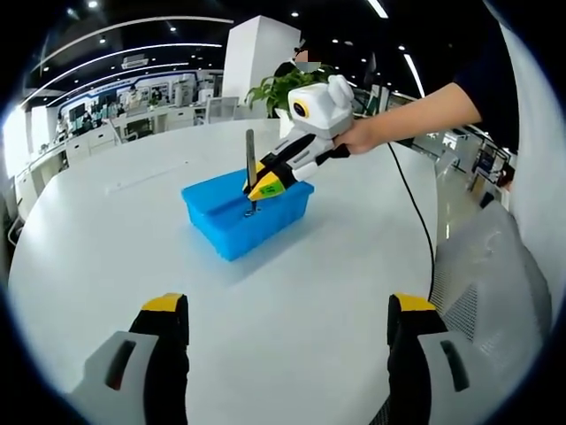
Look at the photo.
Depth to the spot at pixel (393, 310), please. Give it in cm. 8.2 centimetres
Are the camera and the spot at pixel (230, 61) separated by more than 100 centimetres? yep
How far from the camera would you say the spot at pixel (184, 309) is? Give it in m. 0.086 metres
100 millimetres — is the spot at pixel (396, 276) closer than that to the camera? nope
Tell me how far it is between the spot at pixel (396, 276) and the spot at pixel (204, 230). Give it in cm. 26.6 centimetres
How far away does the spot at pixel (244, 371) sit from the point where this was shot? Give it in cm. 11.3 centimetres
